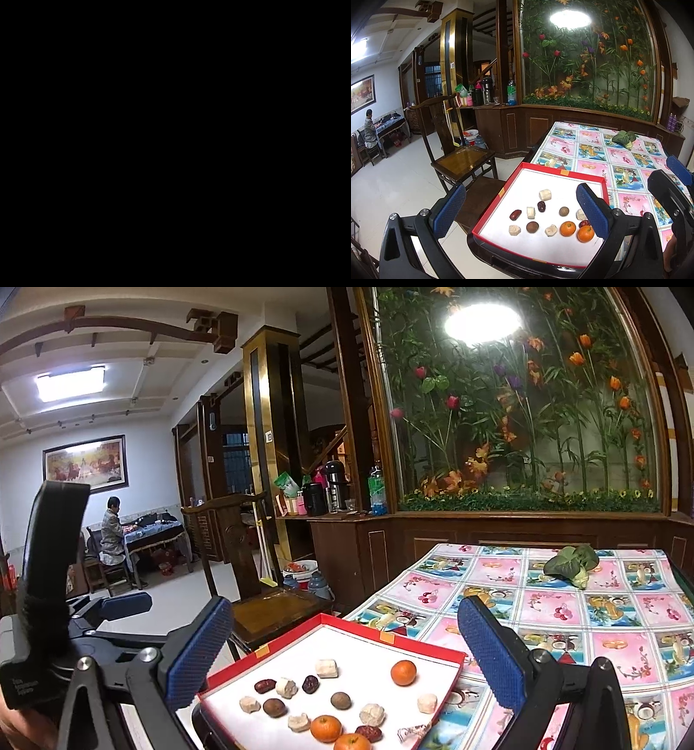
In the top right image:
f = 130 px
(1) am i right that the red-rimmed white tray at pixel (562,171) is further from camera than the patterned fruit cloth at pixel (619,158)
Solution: no
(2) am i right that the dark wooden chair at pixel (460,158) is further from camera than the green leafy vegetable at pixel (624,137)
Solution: yes
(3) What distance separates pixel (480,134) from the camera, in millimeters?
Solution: About 1831 mm from the camera.
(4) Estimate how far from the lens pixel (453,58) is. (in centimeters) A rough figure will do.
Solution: It's 151 cm away.
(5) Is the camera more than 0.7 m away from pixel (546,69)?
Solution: yes
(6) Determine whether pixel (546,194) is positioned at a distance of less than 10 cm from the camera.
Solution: no
